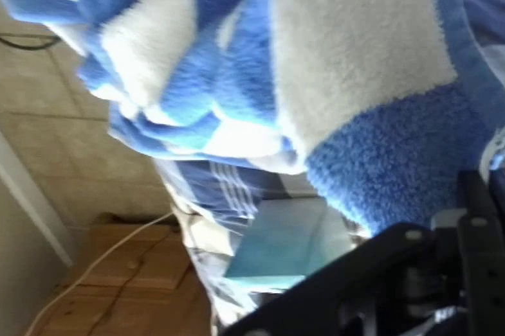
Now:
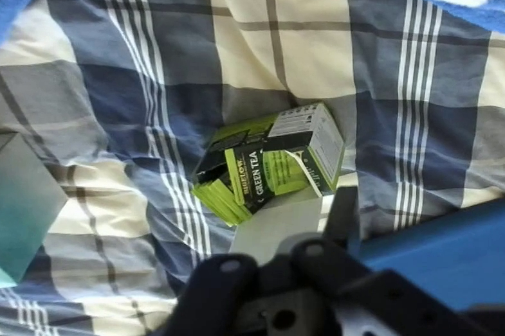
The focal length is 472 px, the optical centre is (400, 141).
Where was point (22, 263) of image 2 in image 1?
hidden
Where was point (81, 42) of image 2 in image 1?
hidden
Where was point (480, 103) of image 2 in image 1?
out of view
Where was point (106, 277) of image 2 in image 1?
hidden
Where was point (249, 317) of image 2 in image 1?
on the gripper
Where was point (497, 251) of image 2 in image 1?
out of view
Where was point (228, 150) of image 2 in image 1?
out of view
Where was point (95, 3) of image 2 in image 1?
hidden
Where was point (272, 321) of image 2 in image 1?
on the gripper
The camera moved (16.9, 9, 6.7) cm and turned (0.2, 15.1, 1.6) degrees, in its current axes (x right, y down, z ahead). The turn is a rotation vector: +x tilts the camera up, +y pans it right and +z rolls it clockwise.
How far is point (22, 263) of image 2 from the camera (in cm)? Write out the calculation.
Match in image 1: hidden, so can't triangulate
Estimated depth ≈ 50.8 cm
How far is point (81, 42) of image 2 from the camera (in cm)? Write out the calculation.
Match in image 1: hidden, so can't triangulate
Estimated depth ≈ 45.5 cm
